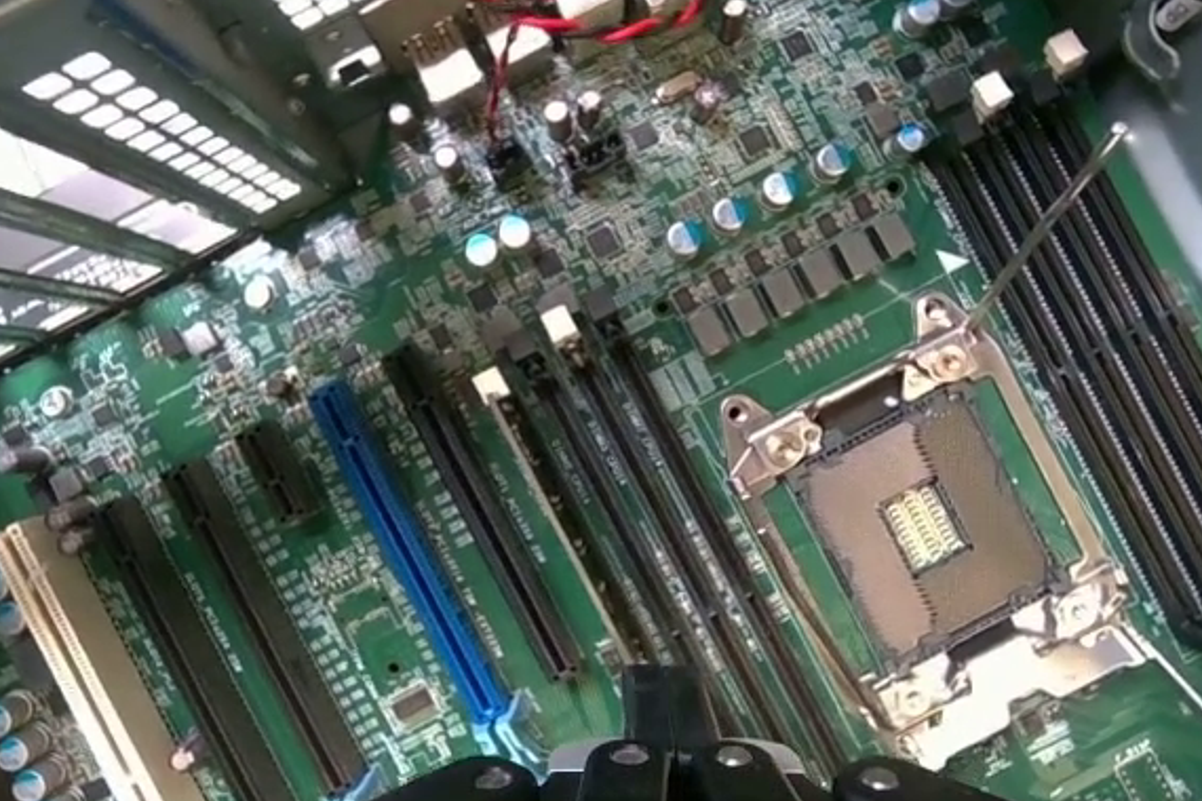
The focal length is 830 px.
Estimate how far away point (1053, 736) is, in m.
0.209
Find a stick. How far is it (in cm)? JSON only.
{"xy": [557, 528], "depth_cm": 20.6}
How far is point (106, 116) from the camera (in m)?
0.131
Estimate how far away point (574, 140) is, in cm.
21.0
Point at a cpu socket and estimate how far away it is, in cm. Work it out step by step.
Position in the image: (935, 534)
Endpoints: (850, 383), (1017, 707)
Apparent span = √((1017 − 850)² + (707 − 383)²) = 365 px
Physical span ≈ 8.8 cm
Distance from the camera = focal length × physical span ÷ apparent span = 830 × 8.8 ÷ 365 = 20.0 cm
